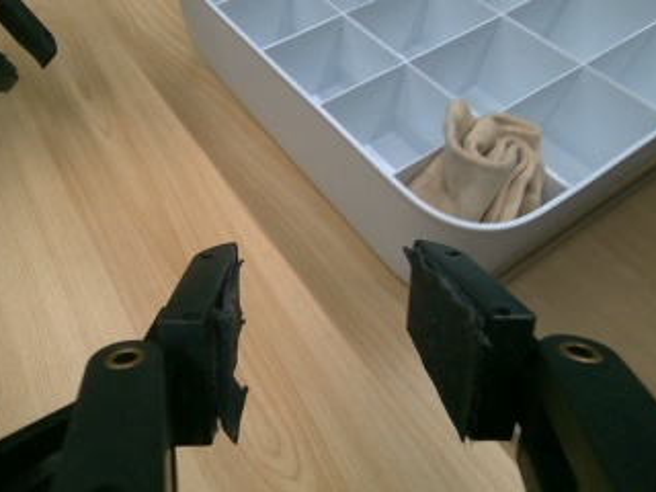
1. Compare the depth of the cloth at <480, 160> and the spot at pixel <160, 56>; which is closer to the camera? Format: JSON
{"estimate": "cloth at <480, 160>"}
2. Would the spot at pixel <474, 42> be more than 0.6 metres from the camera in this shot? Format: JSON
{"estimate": false}
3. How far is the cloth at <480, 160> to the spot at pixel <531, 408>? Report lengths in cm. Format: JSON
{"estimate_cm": 15.3}
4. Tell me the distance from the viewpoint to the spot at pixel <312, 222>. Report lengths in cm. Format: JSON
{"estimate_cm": 27.7}
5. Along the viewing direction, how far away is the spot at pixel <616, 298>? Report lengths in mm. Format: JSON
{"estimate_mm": 255}
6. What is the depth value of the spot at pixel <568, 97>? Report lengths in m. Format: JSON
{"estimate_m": 0.284}
